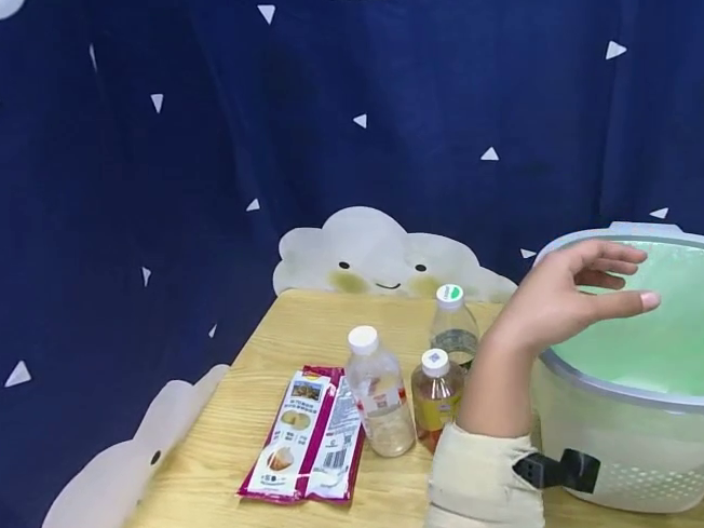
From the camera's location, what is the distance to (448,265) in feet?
2.703

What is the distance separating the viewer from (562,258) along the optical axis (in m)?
0.363

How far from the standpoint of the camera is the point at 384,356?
0.601m

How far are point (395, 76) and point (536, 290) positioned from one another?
38.9 cm

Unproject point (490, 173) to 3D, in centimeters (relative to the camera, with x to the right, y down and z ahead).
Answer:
(18.6, -13.6, 67.5)

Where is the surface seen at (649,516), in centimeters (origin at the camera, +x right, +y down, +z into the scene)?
(33.1, 31.6, 55.6)

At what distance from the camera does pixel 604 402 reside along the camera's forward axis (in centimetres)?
41.5

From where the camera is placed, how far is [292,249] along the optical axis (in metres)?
0.922

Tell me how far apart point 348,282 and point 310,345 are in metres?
0.133

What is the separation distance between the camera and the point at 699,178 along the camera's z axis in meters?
0.589

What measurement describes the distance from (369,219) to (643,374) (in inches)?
17.81

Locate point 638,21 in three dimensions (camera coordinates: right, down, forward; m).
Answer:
(0.299, -0.285, 0.481)

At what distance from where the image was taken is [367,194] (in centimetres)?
77.4

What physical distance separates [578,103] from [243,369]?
2.136 ft

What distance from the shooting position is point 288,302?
95.8 cm

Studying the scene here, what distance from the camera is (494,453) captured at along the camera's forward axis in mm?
336

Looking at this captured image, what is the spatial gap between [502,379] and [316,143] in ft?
1.619
